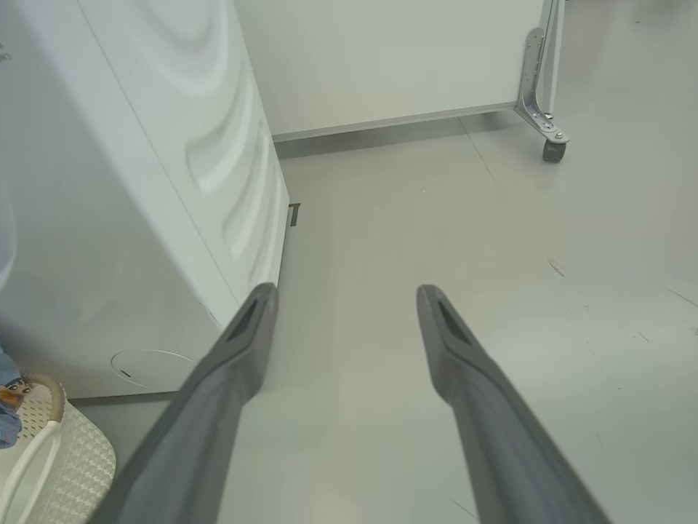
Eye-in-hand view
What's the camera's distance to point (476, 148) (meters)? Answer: The estimated depth of point (476, 148) from the camera is 0.903 m.
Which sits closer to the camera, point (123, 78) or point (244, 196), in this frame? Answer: In the comparison between point (123, 78) and point (244, 196), the closer to the camera is point (123, 78).
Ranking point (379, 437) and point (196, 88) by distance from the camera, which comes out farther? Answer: As for point (379, 437) and point (196, 88), the farther away is point (379, 437).
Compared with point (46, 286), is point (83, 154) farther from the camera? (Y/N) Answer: N
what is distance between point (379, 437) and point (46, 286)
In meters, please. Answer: As the crow flies, point (379, 437) to point (46, 286) is 0.398 m.
